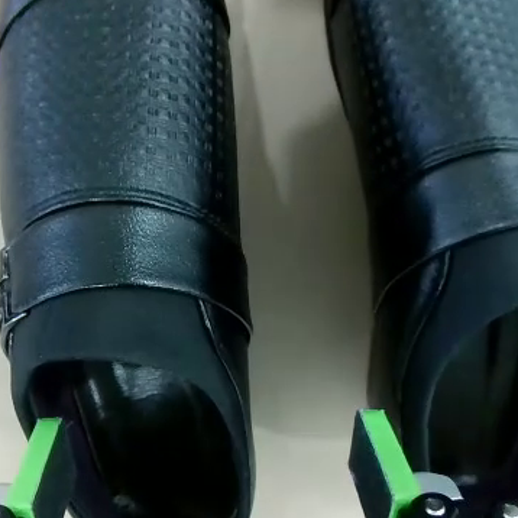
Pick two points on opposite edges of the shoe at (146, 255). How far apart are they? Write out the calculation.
Actual size: about 7.1 cm
Opposite edges: (2, 258), (242, 254)
Apparent size = sqrt((242 - 2)^2 + (258 - 254)^2) = 240 px
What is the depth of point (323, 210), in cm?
20.5
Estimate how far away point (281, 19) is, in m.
0.181
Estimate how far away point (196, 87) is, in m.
0.146
